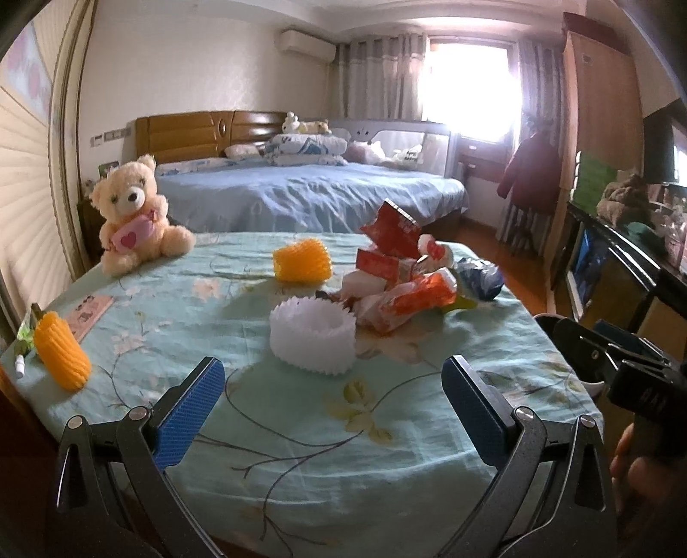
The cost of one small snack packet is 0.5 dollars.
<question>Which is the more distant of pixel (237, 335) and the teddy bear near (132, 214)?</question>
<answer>the teddy bear near (132, 214)</answer>
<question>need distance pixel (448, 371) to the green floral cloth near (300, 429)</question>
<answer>about 13.7 cm</answer>
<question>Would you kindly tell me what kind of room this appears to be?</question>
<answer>A bedroom.</answer>
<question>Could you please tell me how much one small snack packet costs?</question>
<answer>One small snack packet costs 0.5 dollars.</answer>
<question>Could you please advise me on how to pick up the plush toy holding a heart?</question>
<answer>Grip its soft body gently.</answer>
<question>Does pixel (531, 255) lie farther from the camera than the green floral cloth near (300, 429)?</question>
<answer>yep</answer>
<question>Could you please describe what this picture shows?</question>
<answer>A gripper faces a table covered with a pale green floral cloth, which holds a teddy bear, orange and white textured objects and a pile of colourful packaging, with a blue-covered bed and a bright window behind.</answer>
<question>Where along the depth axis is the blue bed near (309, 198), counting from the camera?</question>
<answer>about 71.6 cm</answer>
